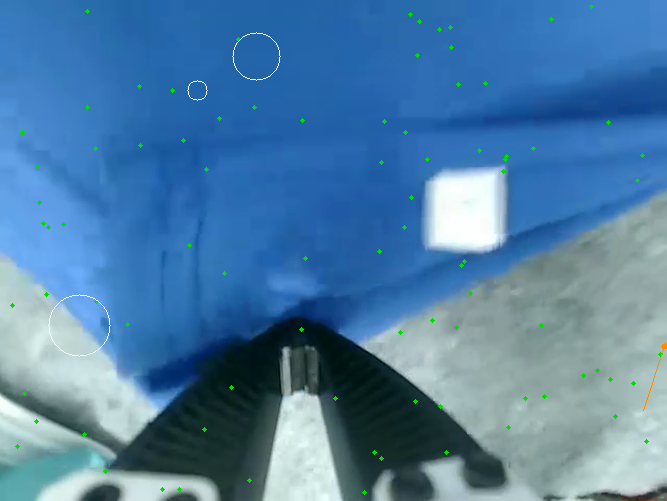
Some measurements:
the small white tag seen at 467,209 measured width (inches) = 0.9
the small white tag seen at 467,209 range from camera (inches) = 4.7
